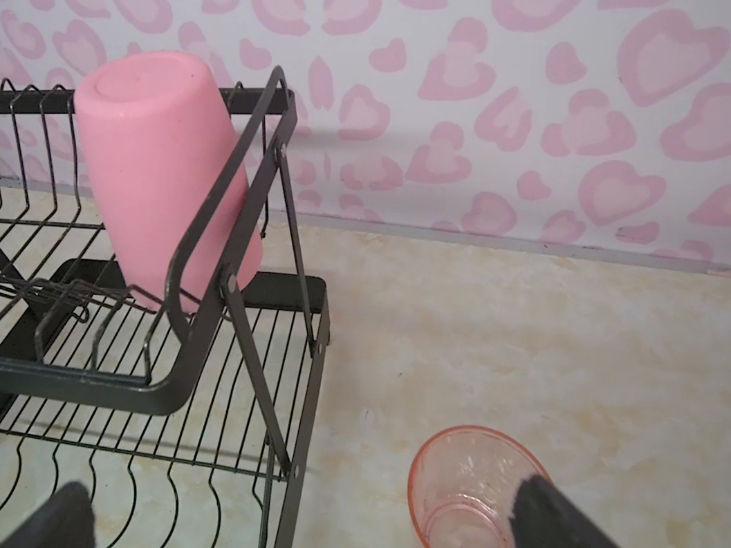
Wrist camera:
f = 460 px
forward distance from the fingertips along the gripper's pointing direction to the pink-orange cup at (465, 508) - 16.0 cm.
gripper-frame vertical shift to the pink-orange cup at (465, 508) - Down 23.0 cm.
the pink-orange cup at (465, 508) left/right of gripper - Right.
